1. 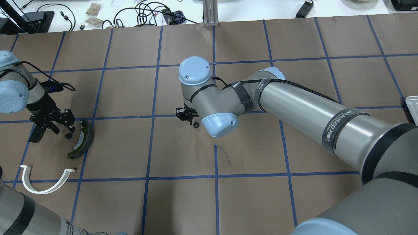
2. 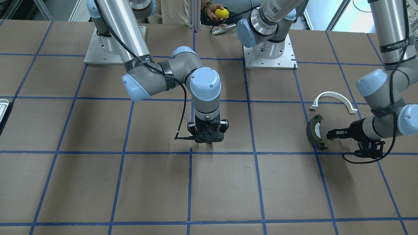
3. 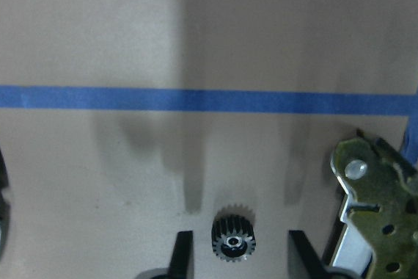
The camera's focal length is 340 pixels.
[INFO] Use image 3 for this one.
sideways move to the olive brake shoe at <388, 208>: Right 66 mm
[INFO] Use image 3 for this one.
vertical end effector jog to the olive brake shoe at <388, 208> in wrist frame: Up 23 mm
